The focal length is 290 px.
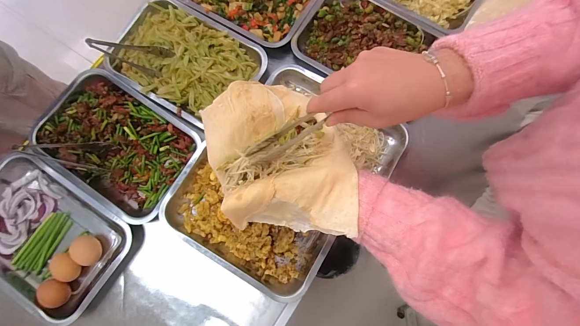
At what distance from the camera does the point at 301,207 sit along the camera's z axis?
37.0 cm

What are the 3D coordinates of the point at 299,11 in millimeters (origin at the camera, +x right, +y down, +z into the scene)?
(20, -327, 626)

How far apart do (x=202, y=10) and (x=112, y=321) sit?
62.4 cm

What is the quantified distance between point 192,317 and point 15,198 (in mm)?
412

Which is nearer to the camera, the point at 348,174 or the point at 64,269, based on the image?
the point at 348,174

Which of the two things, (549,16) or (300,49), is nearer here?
(549,16)

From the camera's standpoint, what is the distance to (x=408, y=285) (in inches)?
13.39

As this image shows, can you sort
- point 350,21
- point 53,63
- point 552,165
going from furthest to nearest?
point 53,63 → point 350,21 → point 552,165

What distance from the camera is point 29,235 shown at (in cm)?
54.9

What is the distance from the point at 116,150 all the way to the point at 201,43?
0.911ft

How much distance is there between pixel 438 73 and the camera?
26.3 cm

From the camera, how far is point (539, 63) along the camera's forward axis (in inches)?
10.32

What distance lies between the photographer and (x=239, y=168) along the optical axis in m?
0.38

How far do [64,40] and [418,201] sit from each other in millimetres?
1828

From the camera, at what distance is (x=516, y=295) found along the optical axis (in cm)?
25.6

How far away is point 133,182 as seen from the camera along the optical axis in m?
0.57

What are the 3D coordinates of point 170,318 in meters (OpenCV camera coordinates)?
(-0.214, 0.279, 0.522)

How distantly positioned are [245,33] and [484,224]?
1.746 ft

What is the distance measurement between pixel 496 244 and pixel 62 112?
74.5 centimetres

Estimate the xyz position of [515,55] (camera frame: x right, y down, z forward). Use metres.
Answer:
(0.199, -0.095, 0.257)

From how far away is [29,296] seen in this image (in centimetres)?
52.0

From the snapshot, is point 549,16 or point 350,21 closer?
point 549,16

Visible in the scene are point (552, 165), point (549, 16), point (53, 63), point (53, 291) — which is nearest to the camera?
point (552, 165)
